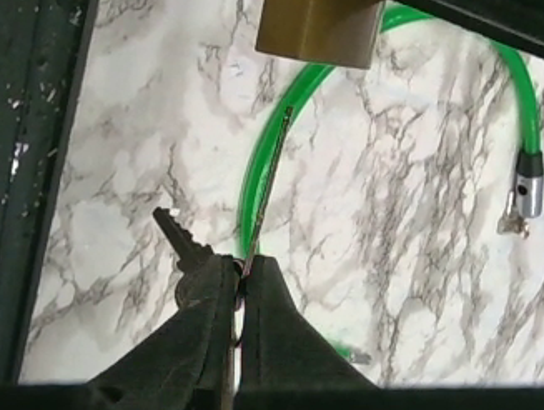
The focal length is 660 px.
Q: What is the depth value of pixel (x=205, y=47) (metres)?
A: 0.368 m.
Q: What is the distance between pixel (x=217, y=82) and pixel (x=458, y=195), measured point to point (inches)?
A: 9.7 in.
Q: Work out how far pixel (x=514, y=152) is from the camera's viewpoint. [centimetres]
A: 54.4 cm.
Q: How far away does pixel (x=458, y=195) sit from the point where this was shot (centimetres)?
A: 53.2 cm.
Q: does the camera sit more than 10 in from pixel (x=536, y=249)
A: Yes.
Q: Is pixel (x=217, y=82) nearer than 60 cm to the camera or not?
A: Yes.
